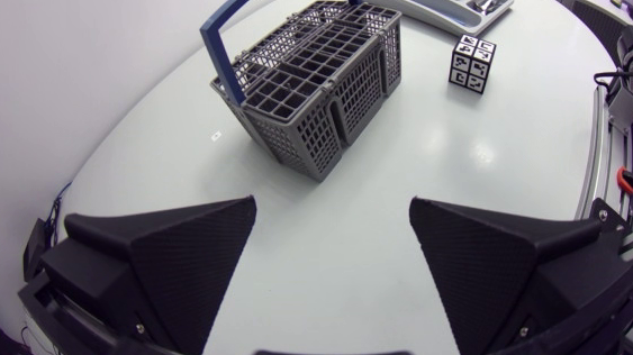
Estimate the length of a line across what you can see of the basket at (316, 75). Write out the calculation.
Physical size ≈ 17.8 cm
Edges: (271, 33), (373, 115)
Size in pixels = √((373 − 271)² + (115 − 33)²) = 131 px
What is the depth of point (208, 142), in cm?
39.6
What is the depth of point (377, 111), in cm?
35.4
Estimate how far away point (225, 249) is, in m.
0.076
